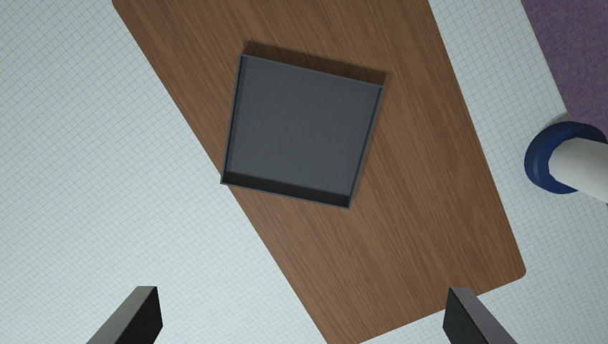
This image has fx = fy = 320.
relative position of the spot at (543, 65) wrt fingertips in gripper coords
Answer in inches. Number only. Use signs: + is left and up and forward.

-11.1, 3.1, 12.2

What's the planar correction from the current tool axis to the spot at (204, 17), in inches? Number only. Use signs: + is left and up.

4.4, 5.1

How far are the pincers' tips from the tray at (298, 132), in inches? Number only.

12.1

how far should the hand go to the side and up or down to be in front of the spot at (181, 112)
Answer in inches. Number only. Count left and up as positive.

5.9, 1.0

